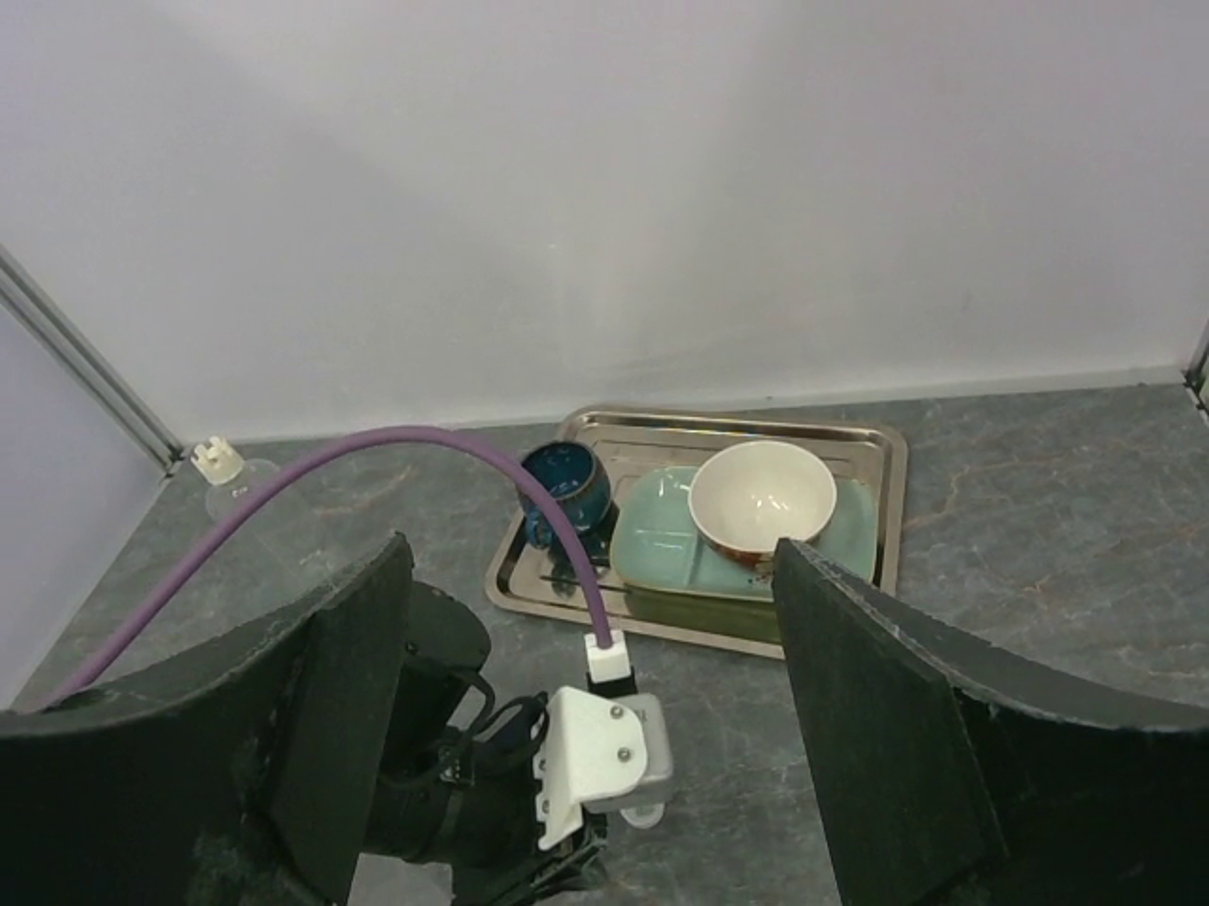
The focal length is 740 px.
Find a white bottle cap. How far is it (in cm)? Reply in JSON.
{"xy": [216, 457], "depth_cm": 61.5}
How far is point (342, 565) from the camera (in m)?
0.747
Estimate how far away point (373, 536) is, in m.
0.765
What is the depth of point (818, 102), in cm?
57.4
